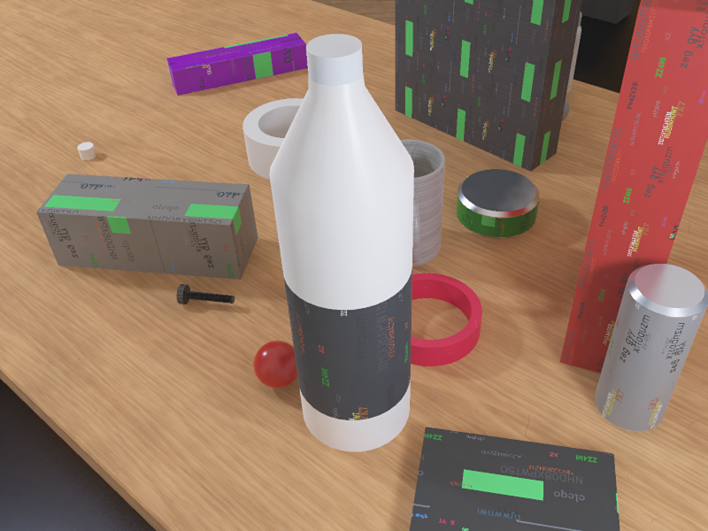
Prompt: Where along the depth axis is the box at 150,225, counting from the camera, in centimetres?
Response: 68.3 cm or so.

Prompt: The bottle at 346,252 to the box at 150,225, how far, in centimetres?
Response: Roughly 32.2 cm.

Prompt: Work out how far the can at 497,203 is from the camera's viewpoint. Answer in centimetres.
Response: 73.2 cm.

